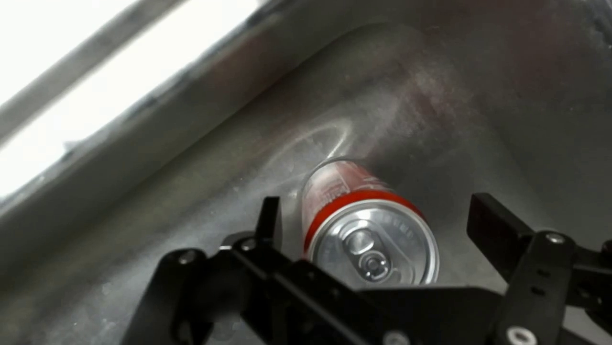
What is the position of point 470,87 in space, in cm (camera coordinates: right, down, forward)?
(9.6, -4.8, 20.8)

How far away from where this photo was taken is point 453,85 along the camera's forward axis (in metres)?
0.22

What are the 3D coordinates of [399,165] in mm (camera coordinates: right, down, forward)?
(62, -2, 239)

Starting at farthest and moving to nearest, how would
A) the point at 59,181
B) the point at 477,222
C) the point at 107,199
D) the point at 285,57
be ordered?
1. the point at 107,199
2. the point at 285,57
3. the point at 477,222
4. the point at 59,181

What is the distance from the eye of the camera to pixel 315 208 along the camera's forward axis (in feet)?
0.54

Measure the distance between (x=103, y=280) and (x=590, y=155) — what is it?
0.966 feet

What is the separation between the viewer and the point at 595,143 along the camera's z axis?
145mm

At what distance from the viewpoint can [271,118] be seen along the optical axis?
231 millimetres

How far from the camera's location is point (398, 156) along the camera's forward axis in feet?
0.78

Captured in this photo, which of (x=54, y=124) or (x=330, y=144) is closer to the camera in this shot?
(x=54, y=124)

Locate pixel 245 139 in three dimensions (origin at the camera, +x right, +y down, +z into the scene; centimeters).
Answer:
(-4.2, -2.0, 23.3)

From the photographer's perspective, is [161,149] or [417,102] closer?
[161,149]

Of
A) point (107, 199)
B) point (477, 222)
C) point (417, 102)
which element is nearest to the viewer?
point (477, 222)

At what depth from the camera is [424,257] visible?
0.464 feet

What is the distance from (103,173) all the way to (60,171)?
1.08 inches

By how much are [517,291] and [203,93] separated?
0.397 feet

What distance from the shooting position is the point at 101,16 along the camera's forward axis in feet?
0.33

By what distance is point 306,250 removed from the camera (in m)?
0.14

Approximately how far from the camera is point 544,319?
0.07 m

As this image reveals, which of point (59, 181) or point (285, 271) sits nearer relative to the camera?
point (285, 271)

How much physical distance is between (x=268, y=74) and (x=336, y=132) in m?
0.07

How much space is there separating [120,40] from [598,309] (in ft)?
0.55

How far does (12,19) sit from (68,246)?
0.18 meters
